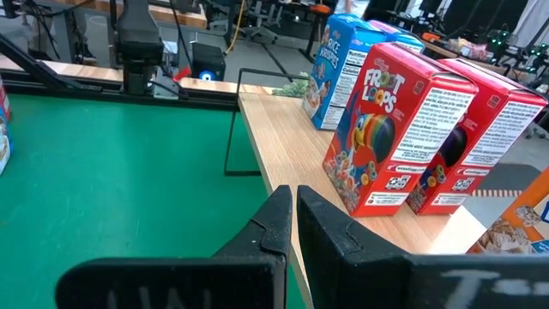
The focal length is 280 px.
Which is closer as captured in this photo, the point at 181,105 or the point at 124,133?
the point at 124,133

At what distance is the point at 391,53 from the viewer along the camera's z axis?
200 millimetres

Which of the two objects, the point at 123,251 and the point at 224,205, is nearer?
the point at 123,251

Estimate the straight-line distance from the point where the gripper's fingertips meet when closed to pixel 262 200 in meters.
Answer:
0.332

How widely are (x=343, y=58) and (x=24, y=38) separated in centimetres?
175.0

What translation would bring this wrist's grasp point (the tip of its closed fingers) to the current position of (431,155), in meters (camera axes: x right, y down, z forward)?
(0.105, -0.016, 0.092)

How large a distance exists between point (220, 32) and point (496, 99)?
4201 millimetres

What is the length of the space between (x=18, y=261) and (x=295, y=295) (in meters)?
0.291

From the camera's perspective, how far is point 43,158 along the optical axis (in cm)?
40.1

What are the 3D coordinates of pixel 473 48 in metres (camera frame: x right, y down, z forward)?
(2.033, -1.043, 2.793)

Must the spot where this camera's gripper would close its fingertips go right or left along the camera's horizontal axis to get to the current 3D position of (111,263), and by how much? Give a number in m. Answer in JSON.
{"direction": "left", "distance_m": 0.031}

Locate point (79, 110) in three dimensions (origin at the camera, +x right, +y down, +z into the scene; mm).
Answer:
(-365, -78, 523)

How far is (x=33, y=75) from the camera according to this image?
52.2 centimetres

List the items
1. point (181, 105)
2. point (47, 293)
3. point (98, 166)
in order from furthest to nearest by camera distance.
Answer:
point (181, 105)
point (98, 166)
point (47, 293)

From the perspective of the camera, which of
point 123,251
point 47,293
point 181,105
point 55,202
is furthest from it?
point 181,105

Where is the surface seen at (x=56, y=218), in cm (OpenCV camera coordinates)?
(-25.6, 7.9, 32.7)

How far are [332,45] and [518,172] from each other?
347.0 cm

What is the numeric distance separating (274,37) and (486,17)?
279.6cm

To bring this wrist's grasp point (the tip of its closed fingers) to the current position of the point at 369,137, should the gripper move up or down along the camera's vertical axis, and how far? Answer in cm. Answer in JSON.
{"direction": "up", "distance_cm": 2.9}

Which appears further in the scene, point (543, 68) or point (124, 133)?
point (543, 68)

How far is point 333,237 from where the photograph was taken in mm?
66

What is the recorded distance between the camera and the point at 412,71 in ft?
0.586

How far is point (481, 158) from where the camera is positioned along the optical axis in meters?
0.217

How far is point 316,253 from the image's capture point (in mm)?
77

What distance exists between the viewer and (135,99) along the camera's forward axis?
22.88 inches

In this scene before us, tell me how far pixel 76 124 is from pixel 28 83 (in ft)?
0.501

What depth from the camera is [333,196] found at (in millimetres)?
246
